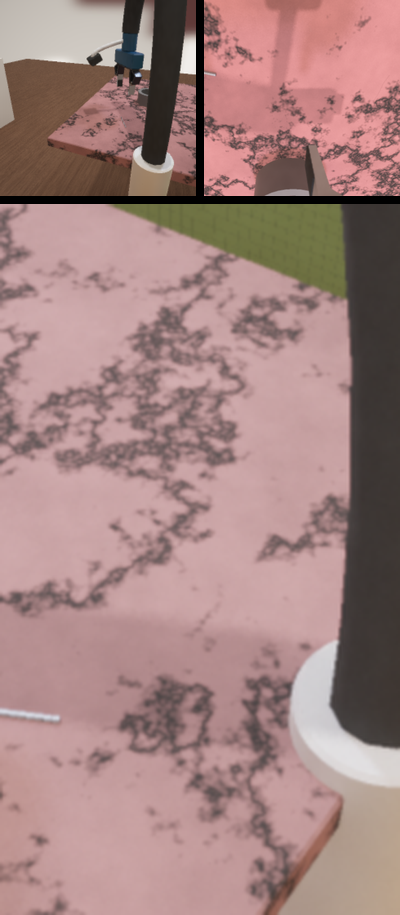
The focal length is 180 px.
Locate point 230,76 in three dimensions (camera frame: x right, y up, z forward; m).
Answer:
(-0.075, 0.022, 0.188)

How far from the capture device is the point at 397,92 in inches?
8.76

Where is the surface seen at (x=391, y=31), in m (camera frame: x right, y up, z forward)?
(0.084, 0.062, 0.188)

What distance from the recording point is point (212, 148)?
23.2 cm

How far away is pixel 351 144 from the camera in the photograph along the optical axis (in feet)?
0.83

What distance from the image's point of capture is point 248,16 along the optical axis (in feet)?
0.54

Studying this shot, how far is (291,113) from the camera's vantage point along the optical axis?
8.62 inches

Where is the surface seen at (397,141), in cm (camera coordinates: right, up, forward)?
(12.4, -5.8, 26.0)

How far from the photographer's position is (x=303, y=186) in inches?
8.61

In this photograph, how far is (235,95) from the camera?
7.83 inches

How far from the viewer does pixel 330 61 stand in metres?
0.19

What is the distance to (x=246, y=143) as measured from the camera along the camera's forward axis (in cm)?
23.3
